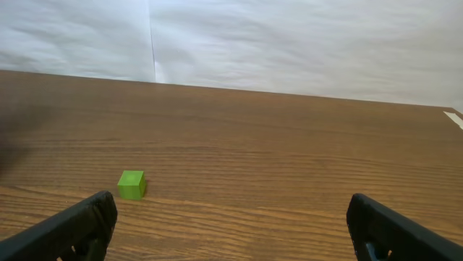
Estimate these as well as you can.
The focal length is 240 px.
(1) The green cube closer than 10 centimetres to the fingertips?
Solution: no
